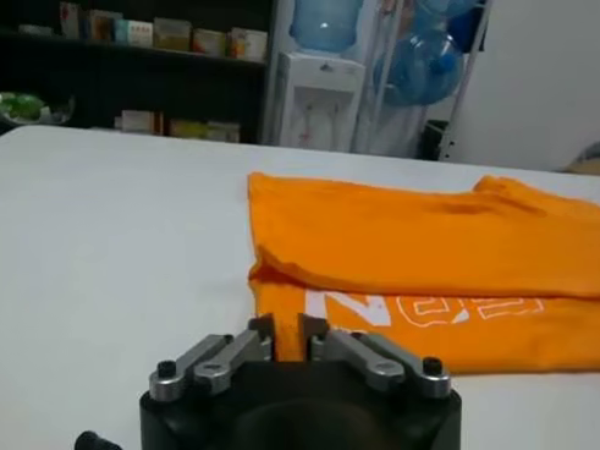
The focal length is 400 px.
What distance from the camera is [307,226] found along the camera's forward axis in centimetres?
38.9

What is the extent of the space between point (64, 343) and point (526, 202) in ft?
1.731

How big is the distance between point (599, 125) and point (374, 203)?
7.819ft

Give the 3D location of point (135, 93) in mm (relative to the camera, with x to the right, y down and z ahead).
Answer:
(-745, -591, 1754)

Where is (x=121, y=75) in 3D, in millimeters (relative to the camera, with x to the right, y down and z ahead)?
(-789, -661, 1714)

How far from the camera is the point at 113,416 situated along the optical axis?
179mm

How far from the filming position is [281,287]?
0.289 m

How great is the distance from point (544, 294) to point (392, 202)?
7.15 inches

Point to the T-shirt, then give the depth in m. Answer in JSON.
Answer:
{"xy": [447, 246], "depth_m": 0.398}

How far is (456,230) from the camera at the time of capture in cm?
43.6

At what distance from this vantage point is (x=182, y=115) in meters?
1.826

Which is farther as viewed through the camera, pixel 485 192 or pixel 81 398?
pixel 485 192

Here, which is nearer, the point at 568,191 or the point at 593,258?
the point at 593,258

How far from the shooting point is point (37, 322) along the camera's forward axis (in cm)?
22.2

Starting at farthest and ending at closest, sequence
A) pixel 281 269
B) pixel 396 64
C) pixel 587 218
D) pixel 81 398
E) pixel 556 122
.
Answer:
pixel 556 122
pixel 396 64
pixel 587 218
pixel 281 269
pixel 81 398

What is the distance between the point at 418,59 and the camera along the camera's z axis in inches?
60.70

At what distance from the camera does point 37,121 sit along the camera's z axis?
1501mm

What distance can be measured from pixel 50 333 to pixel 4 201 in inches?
7.88
